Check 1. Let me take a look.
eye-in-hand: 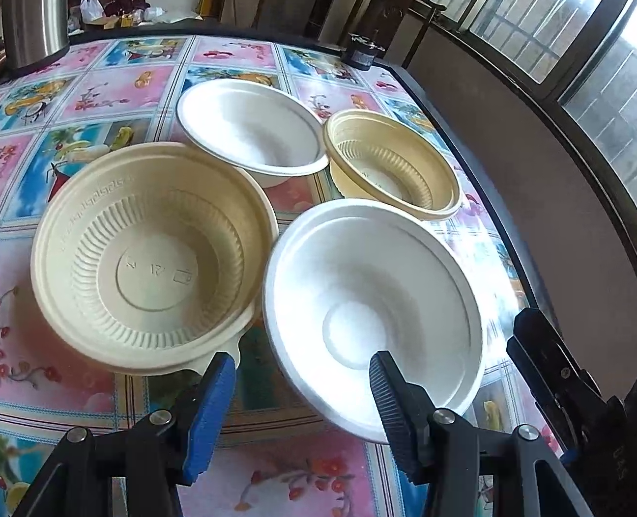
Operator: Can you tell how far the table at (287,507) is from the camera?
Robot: 13.1 centimetres.
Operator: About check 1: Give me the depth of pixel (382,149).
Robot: 31.9 centimetres.
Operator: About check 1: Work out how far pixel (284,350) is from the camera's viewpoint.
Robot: 13.0 centimetres.
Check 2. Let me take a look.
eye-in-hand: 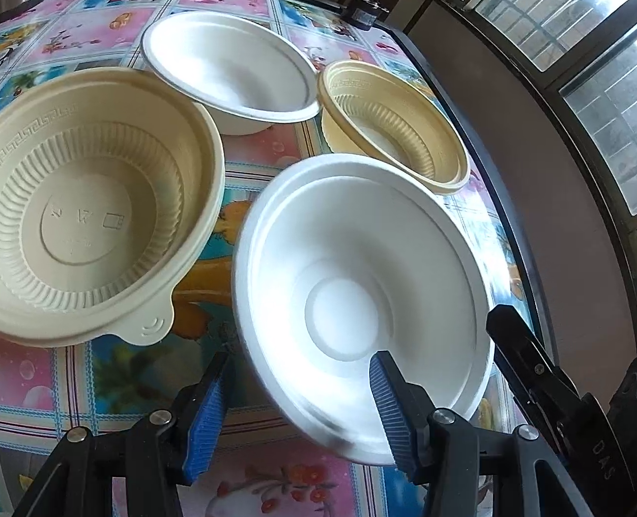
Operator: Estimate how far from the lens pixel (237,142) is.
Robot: 19.2 centimetres.
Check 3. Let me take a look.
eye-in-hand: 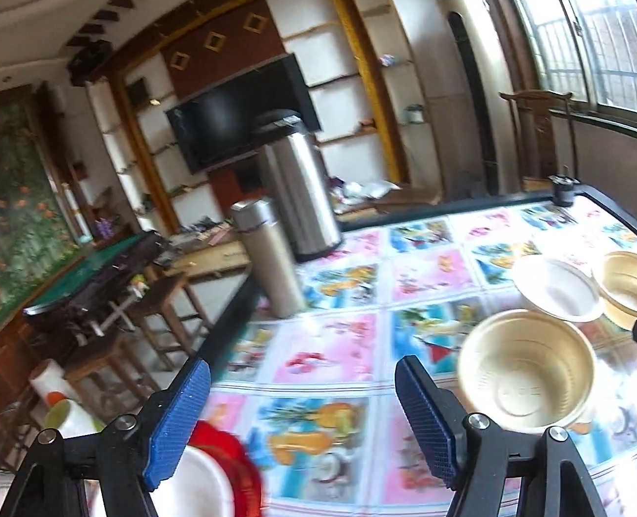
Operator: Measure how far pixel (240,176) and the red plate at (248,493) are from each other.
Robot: 267.8 centimetres.
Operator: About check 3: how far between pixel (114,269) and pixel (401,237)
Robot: 157.5 centimetres.
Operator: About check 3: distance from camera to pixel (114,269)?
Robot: 144.9 centimetres.
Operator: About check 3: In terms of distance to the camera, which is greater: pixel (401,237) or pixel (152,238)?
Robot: Pixel (152,238).
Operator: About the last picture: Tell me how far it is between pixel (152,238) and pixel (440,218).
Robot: 177.8 centimetres.
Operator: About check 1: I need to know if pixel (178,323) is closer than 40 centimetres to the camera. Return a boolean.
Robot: True
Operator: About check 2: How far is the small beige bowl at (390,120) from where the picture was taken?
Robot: 27.4 centimetres.
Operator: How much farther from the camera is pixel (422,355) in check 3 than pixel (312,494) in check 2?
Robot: 20.0 centimetres.
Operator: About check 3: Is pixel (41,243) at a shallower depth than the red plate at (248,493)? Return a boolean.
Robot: False
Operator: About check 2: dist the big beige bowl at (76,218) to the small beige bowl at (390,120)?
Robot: 27.7 centimetres.
